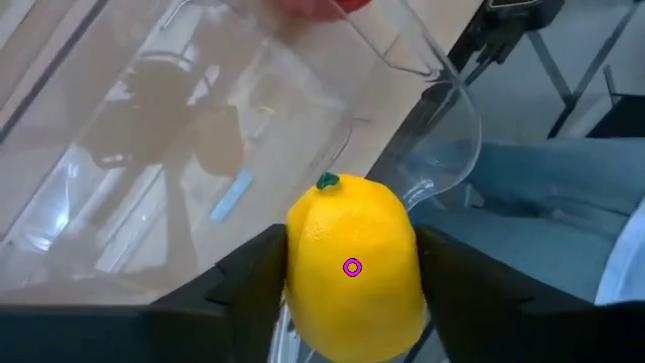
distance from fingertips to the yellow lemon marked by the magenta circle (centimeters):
2.3
